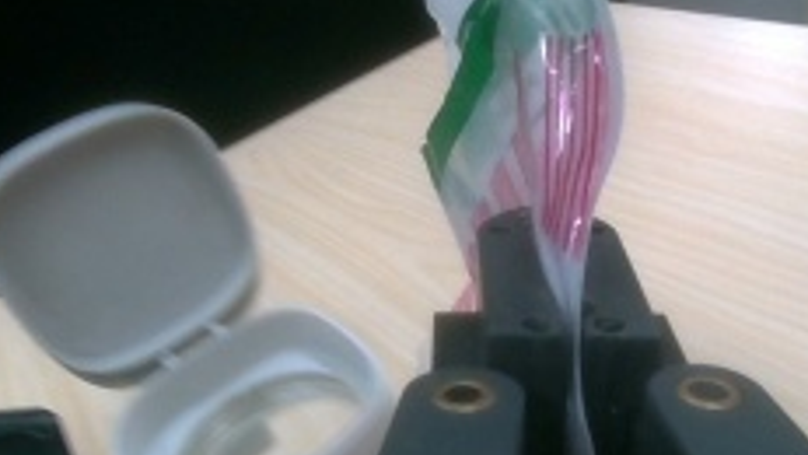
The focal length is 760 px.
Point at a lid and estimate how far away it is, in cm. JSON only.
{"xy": [106, 218], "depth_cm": 22.9}
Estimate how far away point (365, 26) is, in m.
1.13
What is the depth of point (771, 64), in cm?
53.1
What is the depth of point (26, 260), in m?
0.22
